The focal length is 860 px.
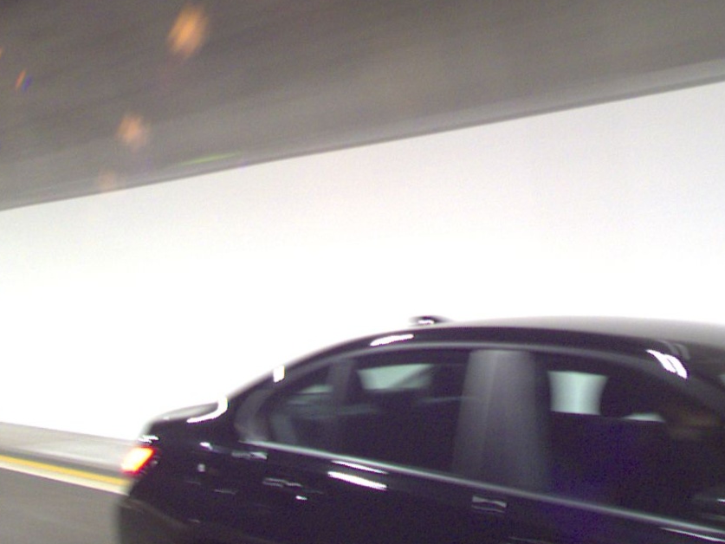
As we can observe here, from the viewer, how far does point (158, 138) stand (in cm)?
969

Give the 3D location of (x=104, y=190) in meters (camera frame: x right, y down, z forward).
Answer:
(-3.20, -0.98, 10.68)

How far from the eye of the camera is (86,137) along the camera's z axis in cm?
1050

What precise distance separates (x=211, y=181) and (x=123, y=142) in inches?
56.1

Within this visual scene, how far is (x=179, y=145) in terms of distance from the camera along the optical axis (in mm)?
9488

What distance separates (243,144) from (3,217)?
5253 mm

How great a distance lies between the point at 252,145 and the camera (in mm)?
8924

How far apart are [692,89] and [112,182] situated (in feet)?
22.8

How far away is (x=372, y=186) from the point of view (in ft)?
26.6

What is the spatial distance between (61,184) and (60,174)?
13cm

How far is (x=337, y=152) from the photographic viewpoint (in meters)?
8.26

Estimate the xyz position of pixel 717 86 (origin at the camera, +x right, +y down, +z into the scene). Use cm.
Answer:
(244, -124, 603)

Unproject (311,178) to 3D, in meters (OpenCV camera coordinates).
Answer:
(-0.51, -0.89, 8.53)

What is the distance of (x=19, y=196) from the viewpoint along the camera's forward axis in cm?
1195

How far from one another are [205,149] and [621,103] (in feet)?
15.2

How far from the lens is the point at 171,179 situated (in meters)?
9.83

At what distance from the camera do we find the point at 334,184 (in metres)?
8.33

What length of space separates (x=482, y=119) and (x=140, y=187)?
15.6 feet
